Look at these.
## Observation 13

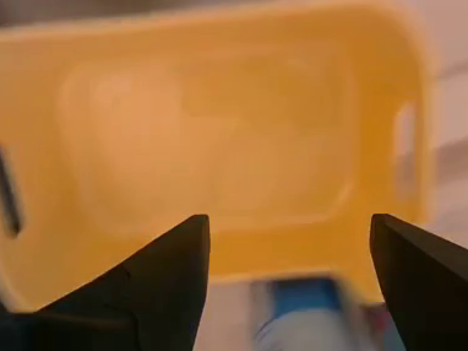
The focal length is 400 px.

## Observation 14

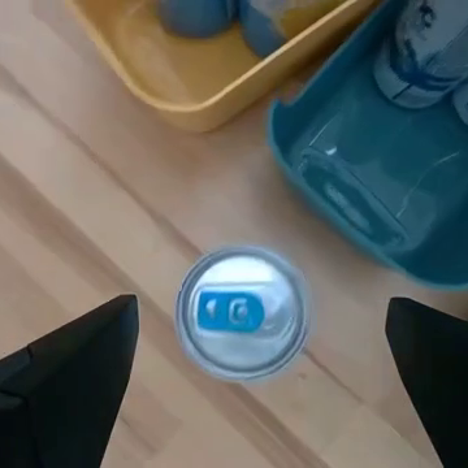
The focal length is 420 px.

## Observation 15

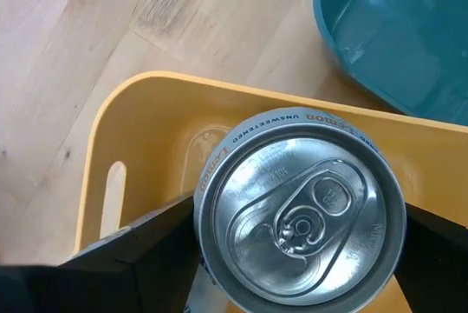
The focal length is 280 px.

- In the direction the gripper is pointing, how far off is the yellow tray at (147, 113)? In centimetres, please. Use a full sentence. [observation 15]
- The fingertips would come level with the yellow tray at (147, 113) after a forward move of 5.5 cm.
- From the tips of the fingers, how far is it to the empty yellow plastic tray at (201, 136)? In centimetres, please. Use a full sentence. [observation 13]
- The empty yellow plastic tray at (201, 136) is located 15.2 cm from the end effector's fingertips.
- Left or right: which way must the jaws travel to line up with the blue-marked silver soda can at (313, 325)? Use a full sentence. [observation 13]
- Measured against the claw, the blue-marked silver soda can at (313, 325) lies right.
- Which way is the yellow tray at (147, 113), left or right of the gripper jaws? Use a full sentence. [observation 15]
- In the photo, the yellow tray at (147, 113) is found to the left of the gripper.
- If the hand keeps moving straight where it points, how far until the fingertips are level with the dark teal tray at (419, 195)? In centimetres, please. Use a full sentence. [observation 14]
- Depth-wise, along the approach, the dark teal tray at (419, 195) lies in front of the fingers by 18.8 cm.
